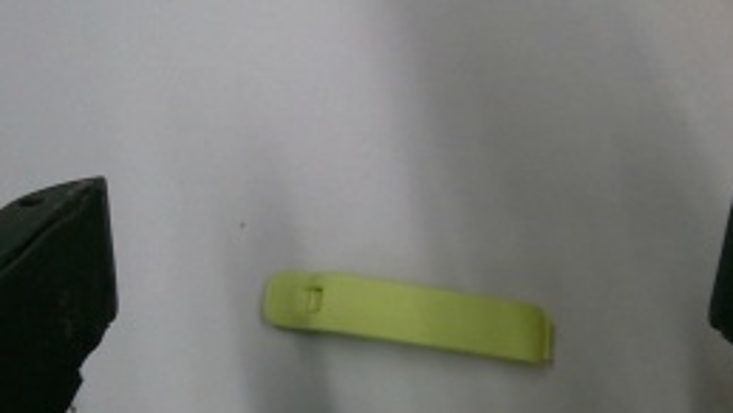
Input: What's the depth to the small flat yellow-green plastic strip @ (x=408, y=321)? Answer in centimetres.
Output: 14.0 centimetres
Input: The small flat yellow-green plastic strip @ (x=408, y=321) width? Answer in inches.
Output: 0.5 inches
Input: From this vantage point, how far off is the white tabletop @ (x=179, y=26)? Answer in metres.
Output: 0.172 metres
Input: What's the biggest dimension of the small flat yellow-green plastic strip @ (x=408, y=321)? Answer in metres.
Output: 0.068 metres
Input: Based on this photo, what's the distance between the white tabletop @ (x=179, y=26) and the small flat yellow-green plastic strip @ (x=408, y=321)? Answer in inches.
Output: 4.0 inches
